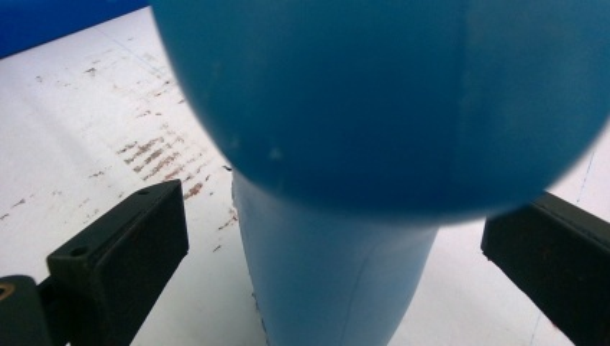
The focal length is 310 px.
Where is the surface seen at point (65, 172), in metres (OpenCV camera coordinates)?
(-0.160, 0.000, 0.207)

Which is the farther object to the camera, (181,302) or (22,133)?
(22,133)

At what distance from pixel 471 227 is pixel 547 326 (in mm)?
58

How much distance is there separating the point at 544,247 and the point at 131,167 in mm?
222

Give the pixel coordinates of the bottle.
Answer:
(338, 276)

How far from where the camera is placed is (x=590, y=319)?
0.06 metres

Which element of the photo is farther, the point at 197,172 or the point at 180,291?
the point at 197,172

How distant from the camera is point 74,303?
0.06 meters

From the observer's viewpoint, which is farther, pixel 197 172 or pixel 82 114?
pixel 82 114

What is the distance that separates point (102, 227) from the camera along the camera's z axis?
6.9 centimetres

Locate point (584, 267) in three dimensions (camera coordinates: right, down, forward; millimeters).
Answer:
(57, 19, 63)

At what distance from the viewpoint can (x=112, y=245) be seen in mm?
63

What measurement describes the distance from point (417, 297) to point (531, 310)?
5.6 centimetres

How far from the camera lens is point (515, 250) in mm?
80

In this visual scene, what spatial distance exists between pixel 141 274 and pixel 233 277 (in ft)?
0.32

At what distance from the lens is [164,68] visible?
28.6 centimetres

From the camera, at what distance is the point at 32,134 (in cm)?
22.9

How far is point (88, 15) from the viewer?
324 mm
